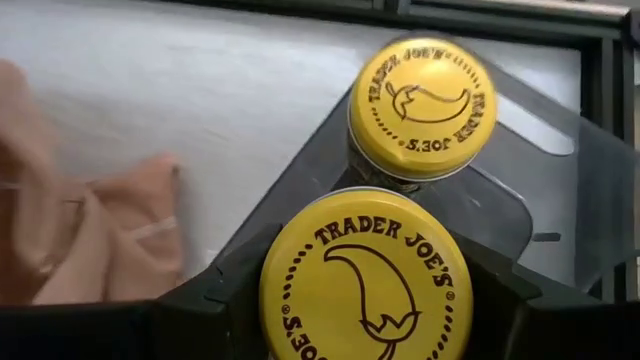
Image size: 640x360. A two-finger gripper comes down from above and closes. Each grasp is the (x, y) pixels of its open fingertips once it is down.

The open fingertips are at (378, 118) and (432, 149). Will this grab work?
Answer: No

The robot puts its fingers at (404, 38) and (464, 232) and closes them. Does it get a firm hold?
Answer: Yes

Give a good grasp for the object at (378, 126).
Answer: [[331, 94], [484, 175]]

